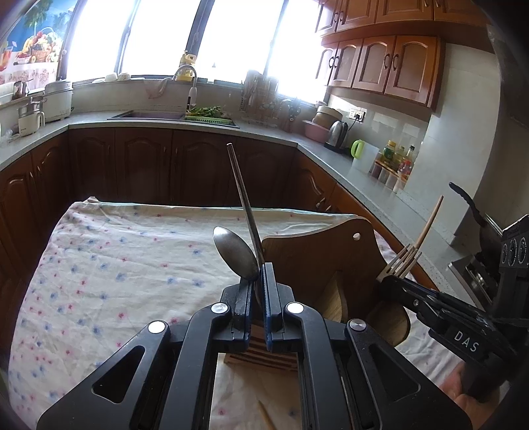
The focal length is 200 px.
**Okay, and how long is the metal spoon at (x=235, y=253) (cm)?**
3.5 cm

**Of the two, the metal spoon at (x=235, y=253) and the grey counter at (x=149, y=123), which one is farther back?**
the grey counter

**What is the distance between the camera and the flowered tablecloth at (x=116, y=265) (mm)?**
253 mm

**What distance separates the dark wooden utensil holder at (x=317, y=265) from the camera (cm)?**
16.7 cm

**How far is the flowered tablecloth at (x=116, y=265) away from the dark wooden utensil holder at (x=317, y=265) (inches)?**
11.0 in

